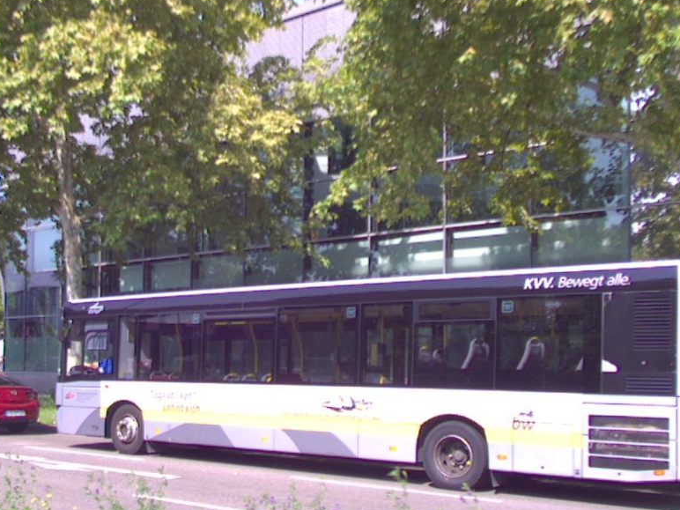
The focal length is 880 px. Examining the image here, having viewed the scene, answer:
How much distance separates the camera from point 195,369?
1553 centimetres

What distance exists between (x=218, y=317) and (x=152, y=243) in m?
13.4

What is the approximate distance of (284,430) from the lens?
12.5 metres

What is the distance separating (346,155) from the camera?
17.5 metres

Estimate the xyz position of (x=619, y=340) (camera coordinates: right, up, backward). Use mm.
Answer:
(3031, -934, -10056)

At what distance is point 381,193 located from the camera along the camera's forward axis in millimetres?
16549

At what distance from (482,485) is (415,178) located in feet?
23.7

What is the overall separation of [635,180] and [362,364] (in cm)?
2044

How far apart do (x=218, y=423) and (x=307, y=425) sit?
1655mm

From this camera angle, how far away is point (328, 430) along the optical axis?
12.0 m

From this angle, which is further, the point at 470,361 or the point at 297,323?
the point at 297,323

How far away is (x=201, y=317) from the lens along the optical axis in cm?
1590

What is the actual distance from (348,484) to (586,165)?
413 inches

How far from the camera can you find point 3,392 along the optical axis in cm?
1759

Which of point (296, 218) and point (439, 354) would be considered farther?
point (296, 218)

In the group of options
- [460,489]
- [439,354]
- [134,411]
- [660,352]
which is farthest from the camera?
[134,411]

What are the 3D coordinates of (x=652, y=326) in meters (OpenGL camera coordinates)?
(3.34, -0.77, -9.99)

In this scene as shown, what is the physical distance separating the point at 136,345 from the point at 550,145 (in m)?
10.0

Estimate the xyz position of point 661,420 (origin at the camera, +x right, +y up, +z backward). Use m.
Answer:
(3.45, -1.76, -9.91)

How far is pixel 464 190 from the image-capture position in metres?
18.8

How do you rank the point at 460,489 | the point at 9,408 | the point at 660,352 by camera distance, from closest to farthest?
the point at 660,352 → the point at 460,489 → the point at 9,408

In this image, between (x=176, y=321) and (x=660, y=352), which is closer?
(x=660, y=352)

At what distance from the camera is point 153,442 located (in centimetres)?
1400
